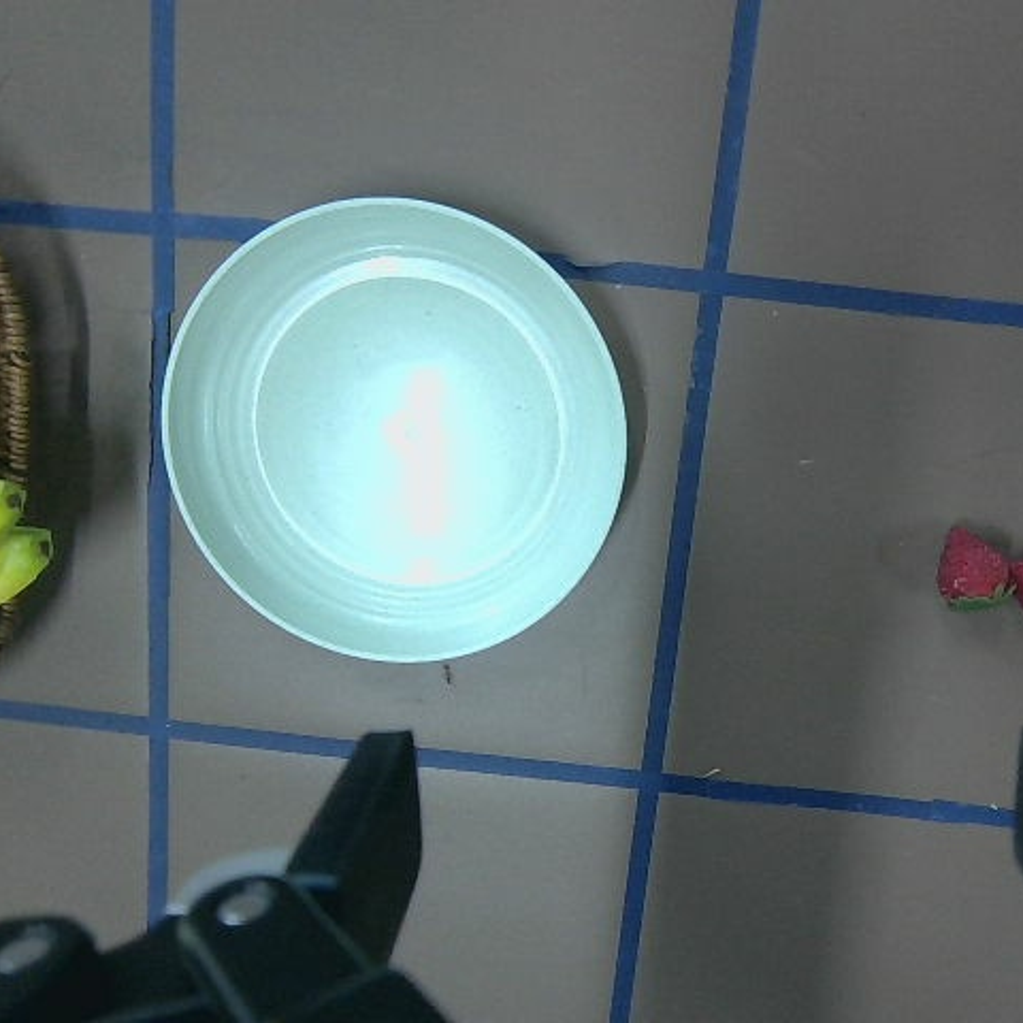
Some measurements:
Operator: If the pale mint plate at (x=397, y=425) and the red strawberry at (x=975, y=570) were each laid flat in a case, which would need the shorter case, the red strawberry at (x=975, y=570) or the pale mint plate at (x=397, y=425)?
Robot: the red strawberry
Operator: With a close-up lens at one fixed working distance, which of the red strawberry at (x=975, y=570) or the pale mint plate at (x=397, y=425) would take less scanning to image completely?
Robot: the red strawberry
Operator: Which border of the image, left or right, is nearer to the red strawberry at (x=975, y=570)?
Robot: right
